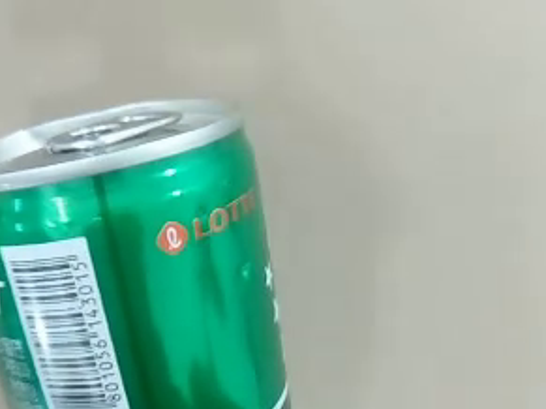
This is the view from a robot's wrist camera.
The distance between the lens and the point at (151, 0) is 20.8 cm.
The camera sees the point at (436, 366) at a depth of 25.8 cm.
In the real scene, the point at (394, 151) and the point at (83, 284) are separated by 16.1 cm, point to point.
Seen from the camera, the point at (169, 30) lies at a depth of 21.1 cm.
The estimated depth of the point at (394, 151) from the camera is 23.8 cm.
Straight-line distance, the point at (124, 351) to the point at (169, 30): 13.7 cm.
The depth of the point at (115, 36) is 20.7 cm.
